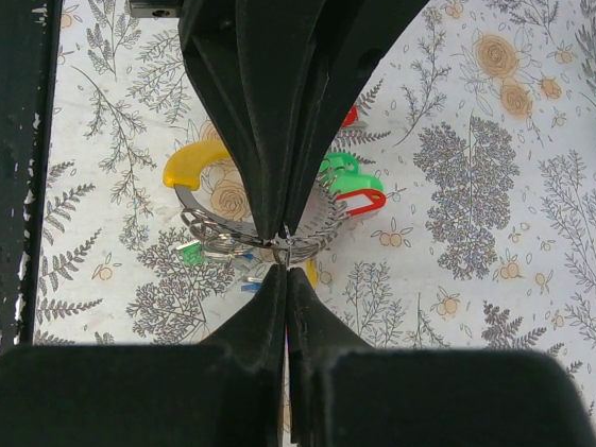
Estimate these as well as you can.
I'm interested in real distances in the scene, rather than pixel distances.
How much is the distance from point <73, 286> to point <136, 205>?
Roughly 2.4 inches
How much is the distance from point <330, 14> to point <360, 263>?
Roughly 7.9 inches
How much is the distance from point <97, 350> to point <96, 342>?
Roughly 9.4 inches
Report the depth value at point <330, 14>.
Roughly 4.2 inches
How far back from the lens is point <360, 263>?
Roughly 11.3 inches
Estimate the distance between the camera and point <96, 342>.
Roughly 9.5 inches
